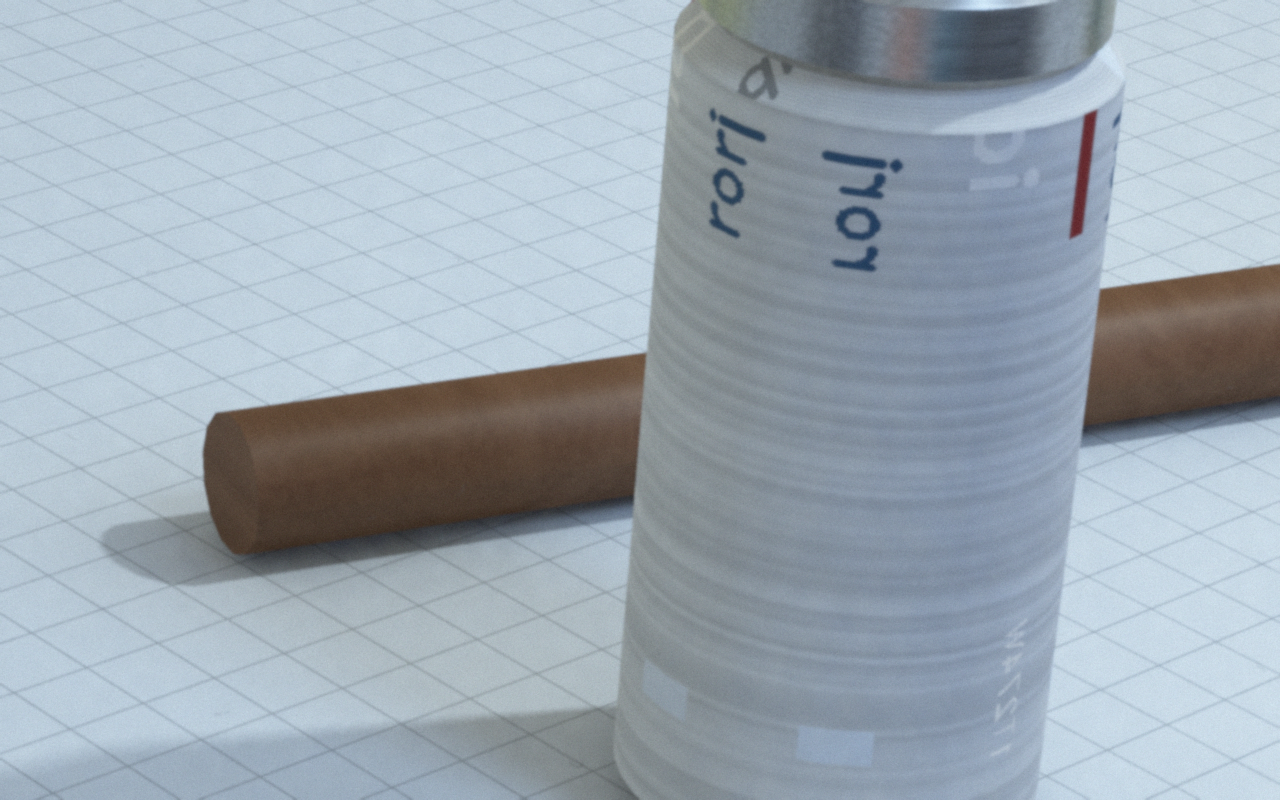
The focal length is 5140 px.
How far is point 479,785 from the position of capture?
0.813 meters

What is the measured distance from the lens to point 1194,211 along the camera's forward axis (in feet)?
3.449

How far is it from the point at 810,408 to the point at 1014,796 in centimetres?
8.1

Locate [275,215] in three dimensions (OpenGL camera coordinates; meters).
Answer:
(-0.072, 0.036, -1.013)

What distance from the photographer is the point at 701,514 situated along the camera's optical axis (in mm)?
772

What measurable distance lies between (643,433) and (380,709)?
3.05 inches

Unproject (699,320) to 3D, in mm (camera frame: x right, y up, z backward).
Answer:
(9, 12, -762)

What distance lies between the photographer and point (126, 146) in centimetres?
103.9

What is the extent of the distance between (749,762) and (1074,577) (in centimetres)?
13.1

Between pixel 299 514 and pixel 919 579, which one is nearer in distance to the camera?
pixel 919 579

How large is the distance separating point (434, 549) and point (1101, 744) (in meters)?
0.124

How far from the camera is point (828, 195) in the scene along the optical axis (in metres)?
0.741

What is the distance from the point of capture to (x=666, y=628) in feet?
2.576

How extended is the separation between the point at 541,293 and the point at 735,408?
0.231 m

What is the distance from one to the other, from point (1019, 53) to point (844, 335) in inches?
1.92

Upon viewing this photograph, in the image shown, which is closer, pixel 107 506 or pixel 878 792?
pixel 878 792

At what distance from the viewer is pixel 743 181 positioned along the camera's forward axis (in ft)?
2.452

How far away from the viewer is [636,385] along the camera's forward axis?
0.897 metres

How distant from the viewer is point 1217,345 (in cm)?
94.7

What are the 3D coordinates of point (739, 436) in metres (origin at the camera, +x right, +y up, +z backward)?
(0.015, -0.005, -0.762)
